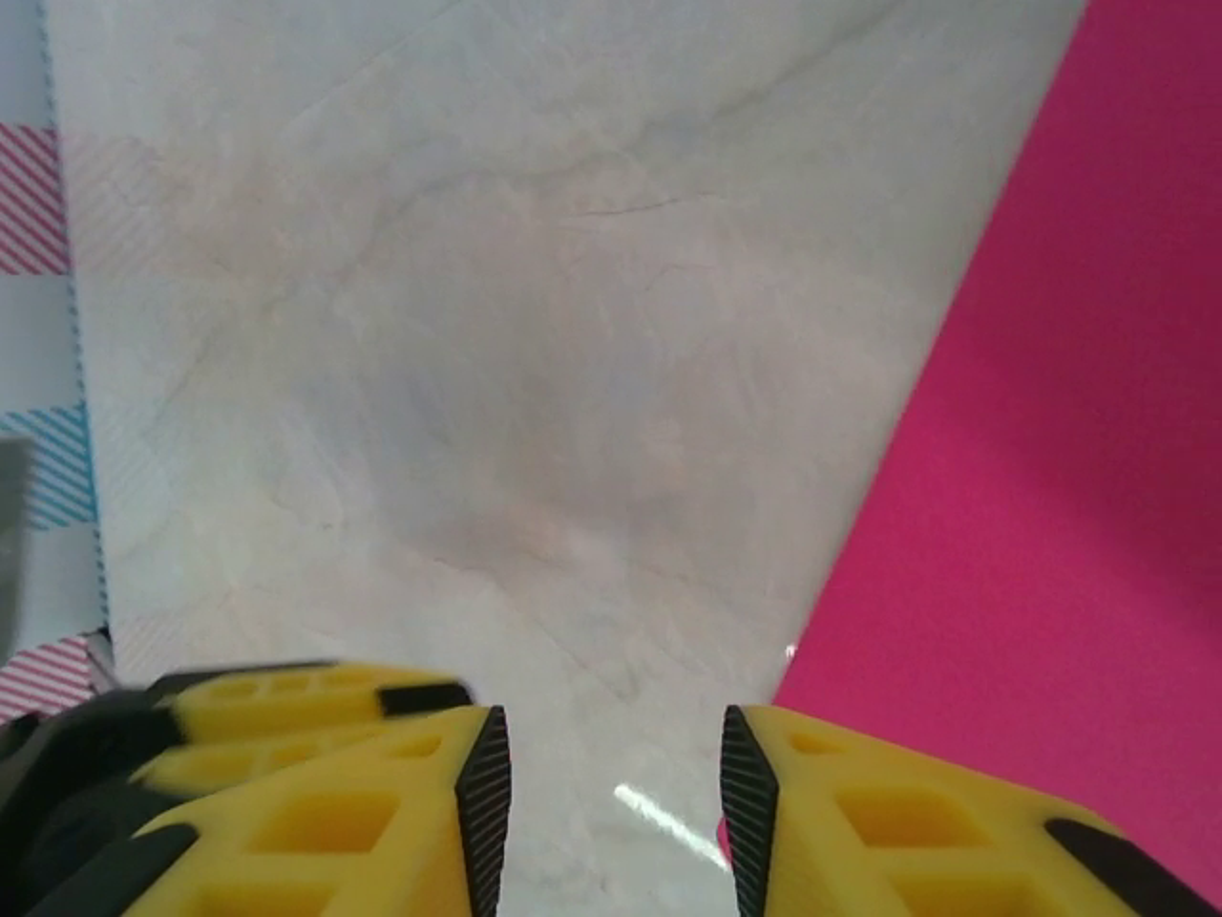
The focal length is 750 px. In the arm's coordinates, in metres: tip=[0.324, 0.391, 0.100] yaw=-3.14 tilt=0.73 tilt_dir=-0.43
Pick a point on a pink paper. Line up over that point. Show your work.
Pink paper: pixel (1016, 621)
Going straight down, the gripper lands at: (869, 569)
Error right in the image ≈ 0.028 m
Error up in the image ≈ -0.005 m
Image right, in the arm's axes = (cos(yaw), sin(yaw)) = (cos(-3.14), sin(-3.14)) = (-1.000, -0.002)
Image up, in the arm's axes = (-sin(yaw), cos(yaw)) = (0.002, -1.000)
Move = error right · image right + error up · image up = 0.028 · (-1.000, -0.002) + (-0.005) · (0.002, -1.000) = (-0.028, 0.005) m
New position = tip + move = (0.324, 0.391) + (-0.028, 0.005) = (0.296, 0.396) m
Length of the move = √((-0.028)² + 0.005²) = 0.028 m
Lined up before moving (within 0.02 m)? 0.028 ≥ 0.02, so no
